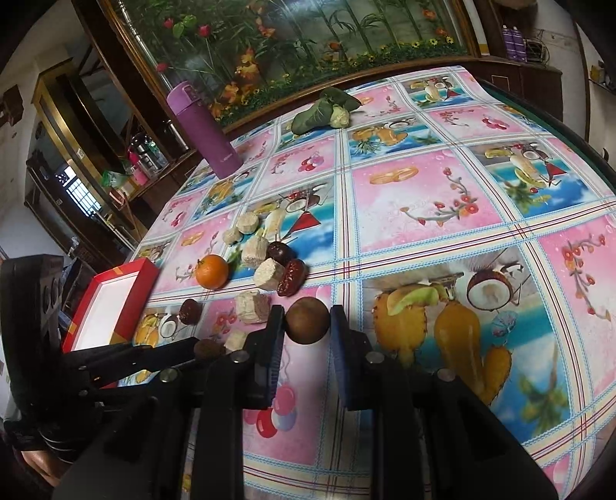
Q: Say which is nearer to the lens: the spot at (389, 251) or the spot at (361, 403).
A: the spot at (361, 403)
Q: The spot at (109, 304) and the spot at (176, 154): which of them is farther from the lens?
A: the spot at (176, 154)
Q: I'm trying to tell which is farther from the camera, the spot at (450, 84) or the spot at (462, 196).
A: the spot at (450, 84)
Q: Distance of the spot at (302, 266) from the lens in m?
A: 0.184 m
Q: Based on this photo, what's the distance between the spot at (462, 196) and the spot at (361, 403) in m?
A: 0.191 m
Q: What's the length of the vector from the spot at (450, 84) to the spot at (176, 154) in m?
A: 1.698 m
